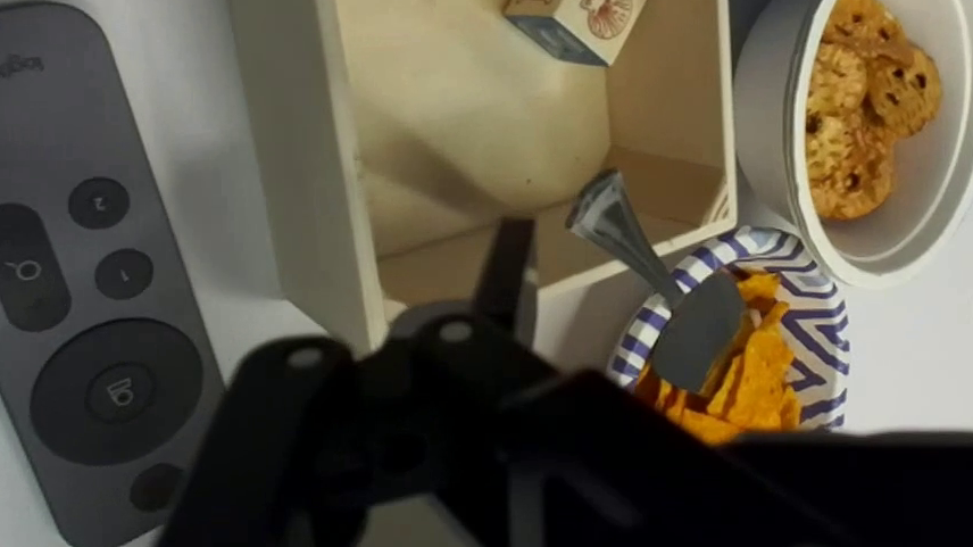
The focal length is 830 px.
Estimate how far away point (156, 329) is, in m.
0.220
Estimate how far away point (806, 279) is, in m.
0.361
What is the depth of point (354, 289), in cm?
20.1
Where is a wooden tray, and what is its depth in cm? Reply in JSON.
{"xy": [429, 126], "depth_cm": 26.8}
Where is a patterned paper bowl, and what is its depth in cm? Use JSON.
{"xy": [762, 249], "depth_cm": 33.0}
